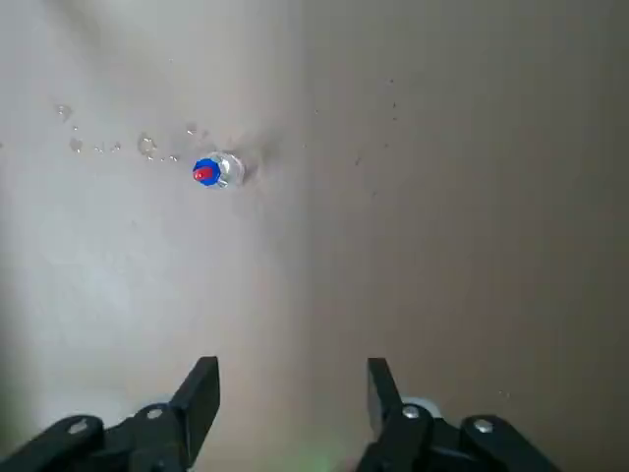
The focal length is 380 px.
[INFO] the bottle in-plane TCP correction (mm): 122 left and 104 up
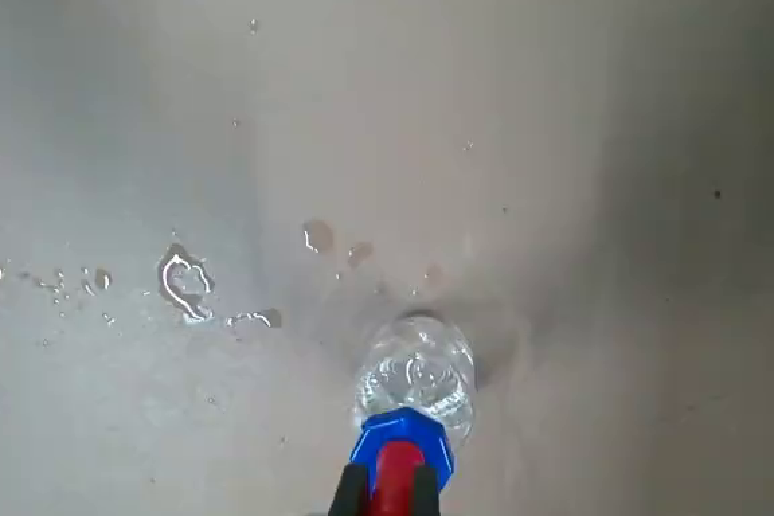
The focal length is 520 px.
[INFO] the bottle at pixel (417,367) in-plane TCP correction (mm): 7 right and 21 up
